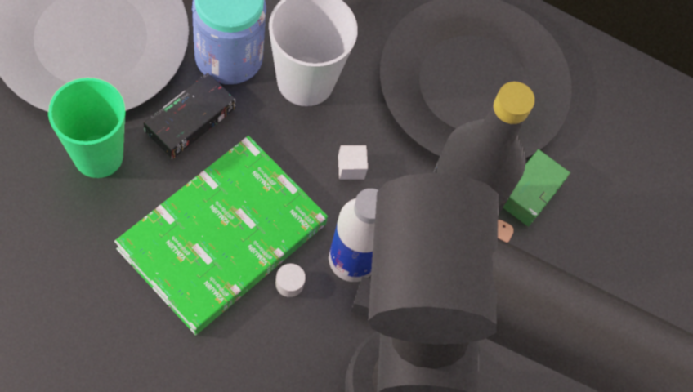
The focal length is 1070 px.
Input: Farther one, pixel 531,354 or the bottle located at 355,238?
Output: the bottle located at 355,238
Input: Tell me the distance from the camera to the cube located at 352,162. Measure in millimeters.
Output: 1137 millimetres
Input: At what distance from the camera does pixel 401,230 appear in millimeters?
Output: 701 millimetres
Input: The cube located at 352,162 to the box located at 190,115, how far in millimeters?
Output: 181 millimetres
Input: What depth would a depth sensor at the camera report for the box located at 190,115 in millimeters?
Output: 1141 millimetres
